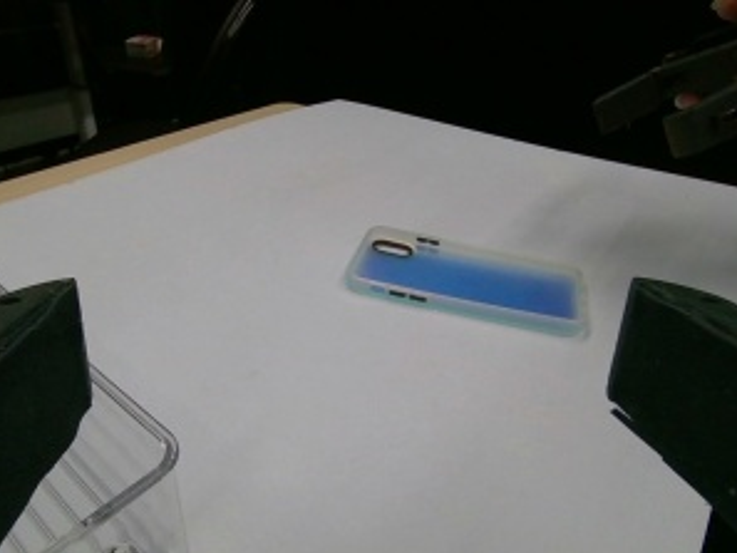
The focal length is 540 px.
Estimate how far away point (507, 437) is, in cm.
25.1
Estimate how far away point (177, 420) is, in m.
0.254
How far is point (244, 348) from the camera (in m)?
0.299
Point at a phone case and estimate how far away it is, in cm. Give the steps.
Pixel: (415, 269)
Endpoints: (356, 256), (584, 304)
Apparent span = √((584 - 356)² + (304 - 256)²) = 233 px
True span ≈ 15.2 cm
Distance from the camera = focal length × true span / apparent span = 540 × 15.2 / 233 = 35.2 cm
